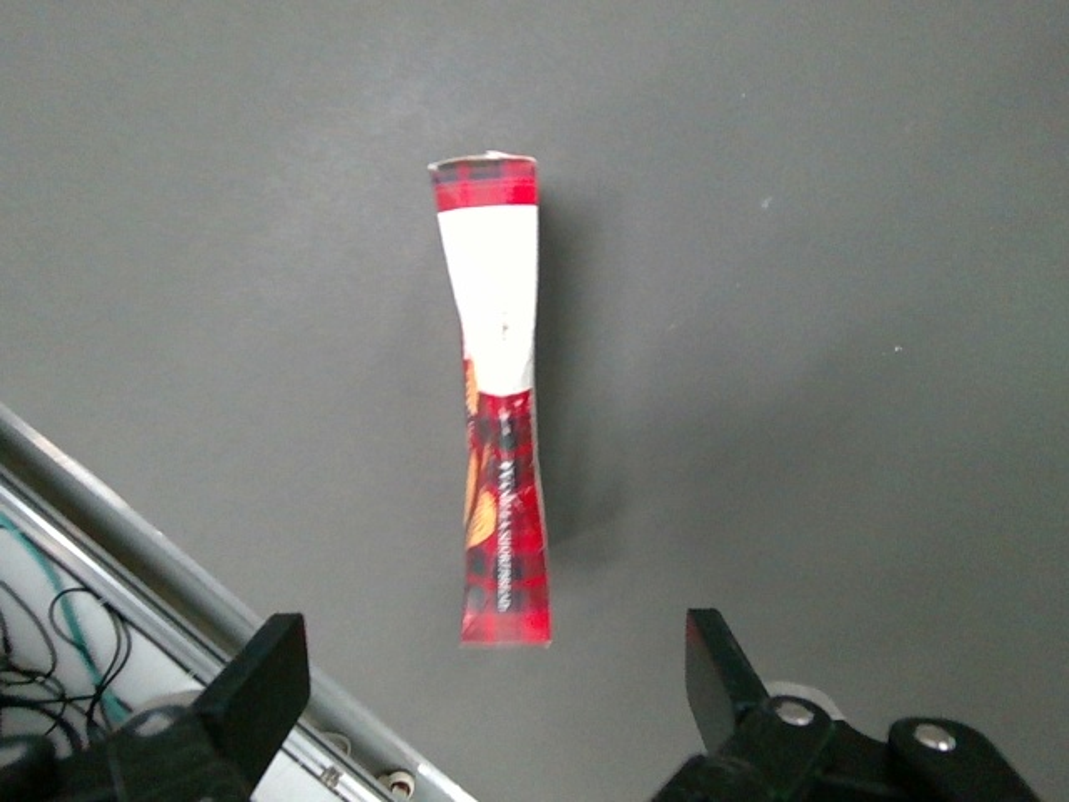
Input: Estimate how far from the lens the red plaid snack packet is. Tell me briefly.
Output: 24.8cm.
